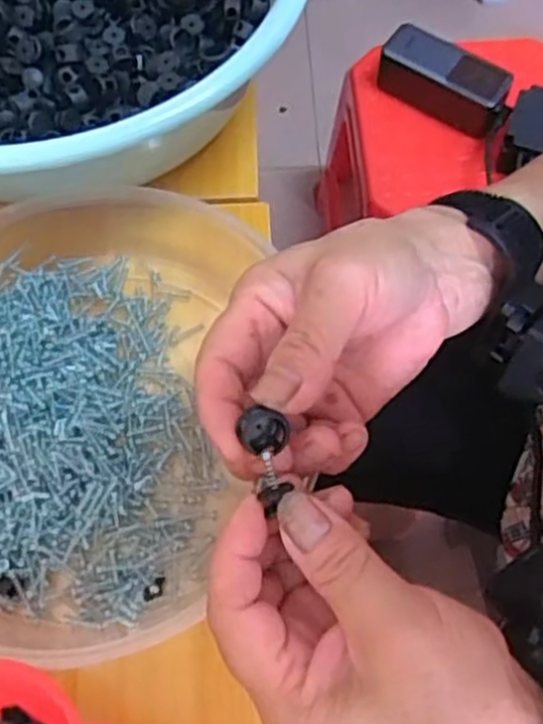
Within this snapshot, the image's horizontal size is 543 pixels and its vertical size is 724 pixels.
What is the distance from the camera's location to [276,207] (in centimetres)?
102.9

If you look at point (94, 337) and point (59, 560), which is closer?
point (59, 560)

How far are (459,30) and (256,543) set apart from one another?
46.97 inches

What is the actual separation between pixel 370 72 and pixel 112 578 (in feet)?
2.054

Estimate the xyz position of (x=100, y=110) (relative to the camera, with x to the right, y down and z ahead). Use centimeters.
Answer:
(-10.1, -15.1, 45.0)

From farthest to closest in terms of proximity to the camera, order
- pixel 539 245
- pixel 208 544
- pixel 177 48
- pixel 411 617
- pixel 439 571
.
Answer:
pixel 439 571 > pixel 177 48 > pixel 208 544 > pixel 539 245 > pixel 411 617

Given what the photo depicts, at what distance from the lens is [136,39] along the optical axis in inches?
18.17

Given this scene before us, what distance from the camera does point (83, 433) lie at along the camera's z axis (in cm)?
35.9

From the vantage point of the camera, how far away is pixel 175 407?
1.240 feet

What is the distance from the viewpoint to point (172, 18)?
46.1 centimetres

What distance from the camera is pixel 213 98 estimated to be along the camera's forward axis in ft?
1.156

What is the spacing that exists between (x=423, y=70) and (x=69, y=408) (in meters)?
0.537

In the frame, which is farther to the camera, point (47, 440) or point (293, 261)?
point (47, 440)

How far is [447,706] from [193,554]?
0.162 m

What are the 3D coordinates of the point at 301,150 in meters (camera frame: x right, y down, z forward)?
(0.054, -0.372, 1.293)

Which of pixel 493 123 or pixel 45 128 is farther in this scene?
pixel 493 123

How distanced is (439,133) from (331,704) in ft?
2.097

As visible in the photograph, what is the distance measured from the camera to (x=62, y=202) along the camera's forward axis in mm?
403

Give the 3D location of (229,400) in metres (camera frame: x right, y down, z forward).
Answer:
(-0.015, 0.014, 0.270)

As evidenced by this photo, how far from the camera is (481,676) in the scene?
226 mm

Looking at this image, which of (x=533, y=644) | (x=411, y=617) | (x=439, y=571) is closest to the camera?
(x=411, y=617)

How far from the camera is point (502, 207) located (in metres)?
0.318

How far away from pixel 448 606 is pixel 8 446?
0.211 metres
